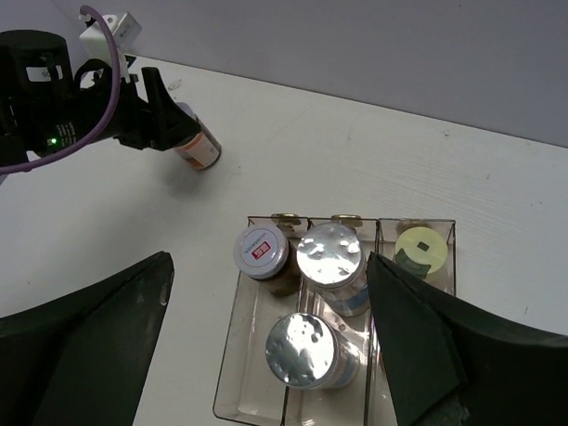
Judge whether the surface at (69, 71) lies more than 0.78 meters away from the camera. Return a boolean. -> False
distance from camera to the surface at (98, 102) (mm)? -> Its depth is about 402 millimeters.
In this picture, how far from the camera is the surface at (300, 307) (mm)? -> The depth is 442 millimeters.
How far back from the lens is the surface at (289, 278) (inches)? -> The surface at (289, 278) sits about 16.3 inches away.
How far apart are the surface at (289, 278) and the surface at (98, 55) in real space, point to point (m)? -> About 0.339 meters apart.
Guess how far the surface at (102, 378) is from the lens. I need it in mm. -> About 92 millimeters.
